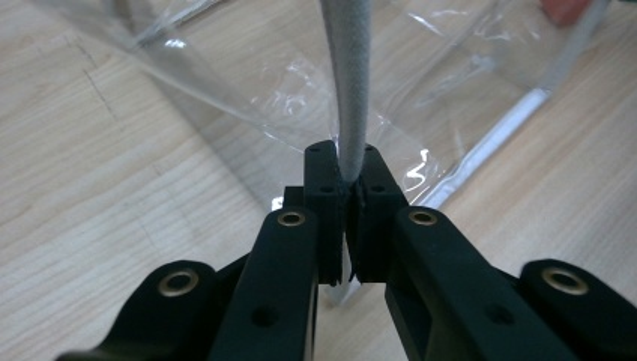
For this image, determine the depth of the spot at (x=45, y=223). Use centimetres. Around 18.5 centimetres.
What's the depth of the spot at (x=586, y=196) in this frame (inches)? Around 7.5 inches.
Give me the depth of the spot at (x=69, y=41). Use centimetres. Around 25.9 centimetres.
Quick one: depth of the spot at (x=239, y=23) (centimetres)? Around 26.8 centimetres.
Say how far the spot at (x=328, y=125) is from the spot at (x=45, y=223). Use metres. Around 0.176 metres.
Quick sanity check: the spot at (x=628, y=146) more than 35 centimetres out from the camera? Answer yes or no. No.
